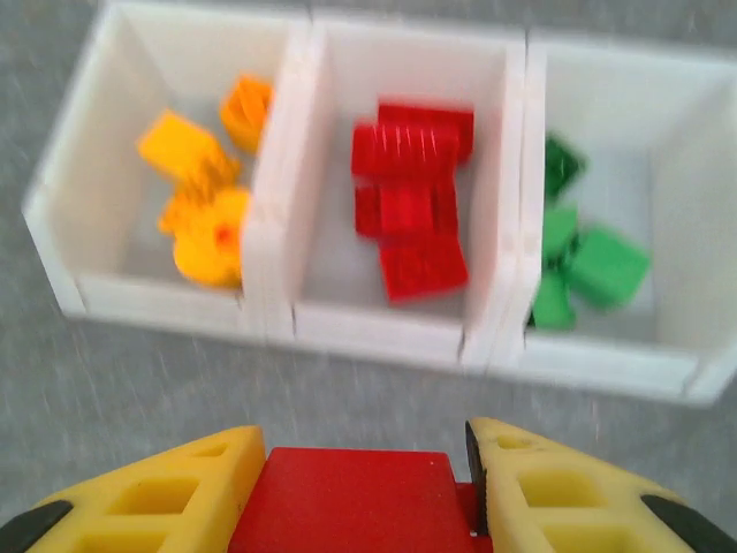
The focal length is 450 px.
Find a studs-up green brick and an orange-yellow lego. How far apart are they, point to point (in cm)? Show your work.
Studs-up green brick: at (607, 267), depth ≈ 25.6 cm
Orange-yellow lego: at (244, 110), depth ≈ 28.1 cm
Offset across the image ≈ 23.4 cm
Depth offset = 28.1 - 25.6 = 2.5 cm
Total distance = sqrt(offset across the image^2 + depth offset^2) = sqrt(23.4^2 + 2.5^2) = 23.5 cm
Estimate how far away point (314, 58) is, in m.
0.244
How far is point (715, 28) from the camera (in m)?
0.345
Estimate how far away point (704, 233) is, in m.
0.249
